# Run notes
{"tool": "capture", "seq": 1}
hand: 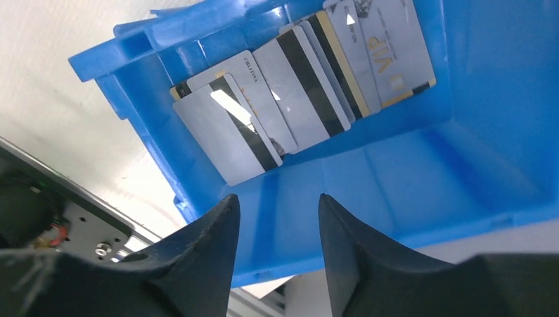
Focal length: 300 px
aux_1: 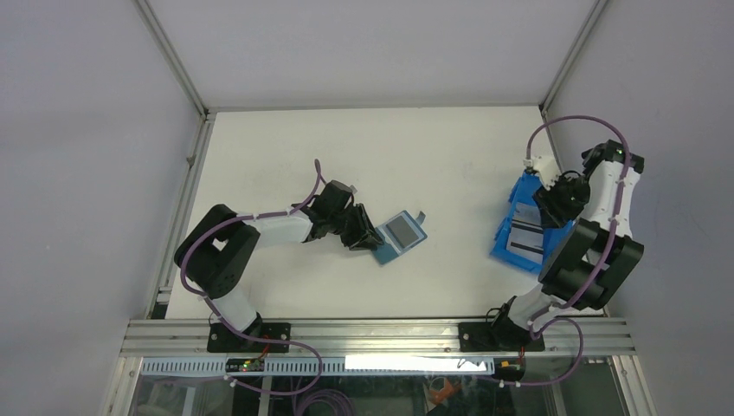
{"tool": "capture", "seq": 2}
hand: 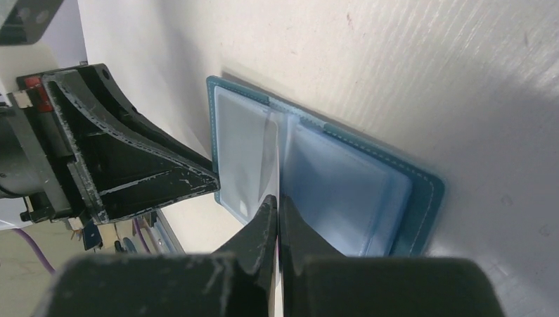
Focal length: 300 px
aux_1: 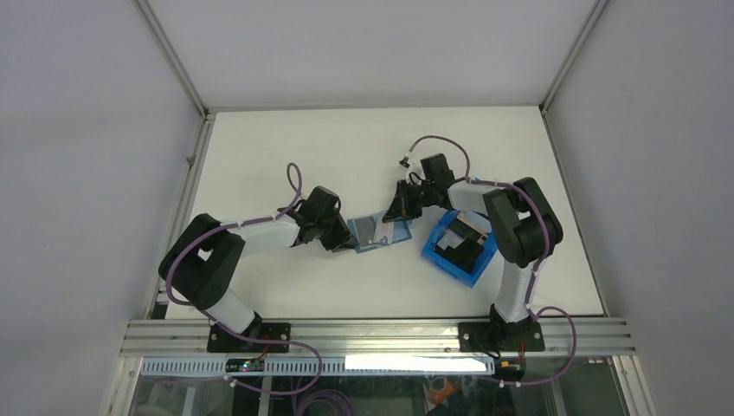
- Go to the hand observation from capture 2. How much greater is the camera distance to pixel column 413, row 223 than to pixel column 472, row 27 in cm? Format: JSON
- {"result_cm": 2.7}
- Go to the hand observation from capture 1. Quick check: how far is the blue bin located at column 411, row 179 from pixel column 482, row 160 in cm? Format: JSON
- {"result_cm": 4.6}
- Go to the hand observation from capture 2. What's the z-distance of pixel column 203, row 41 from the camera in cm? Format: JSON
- {"result_cm": 21.2}
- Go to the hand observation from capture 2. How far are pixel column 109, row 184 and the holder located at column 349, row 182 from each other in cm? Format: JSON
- {"result_cm": 15.8}
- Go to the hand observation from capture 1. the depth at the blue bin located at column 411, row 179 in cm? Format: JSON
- {"result_cm": 20.6}
